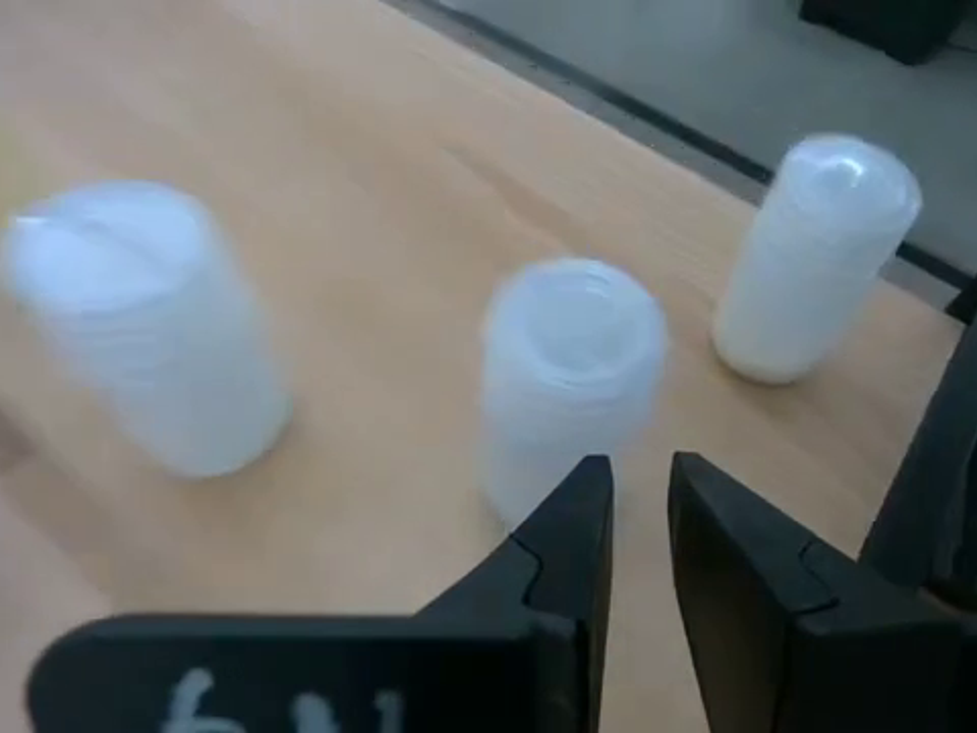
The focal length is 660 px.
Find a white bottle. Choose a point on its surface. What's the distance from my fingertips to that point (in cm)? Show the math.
Where the fingertips would meet: pixel (642, 484), depth ≈ 10.9 cm
White bottle: pixel (843, 200), depth ≈ 14.4 cm
Forward = object depth − fingertip depth = 14.4 − 10.9 = 3.5 cm
Right of the fingertips ≈ 4.8 cm
Down from the fingertips ≈ -5.6 cm
Total distance = √(forward² + right² + down²) = √(3.5² + 4.8² + (-5.6)²) = 8.2 cm
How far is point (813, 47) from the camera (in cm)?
216.9
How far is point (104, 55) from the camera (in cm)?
23.2
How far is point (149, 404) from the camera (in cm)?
12.3
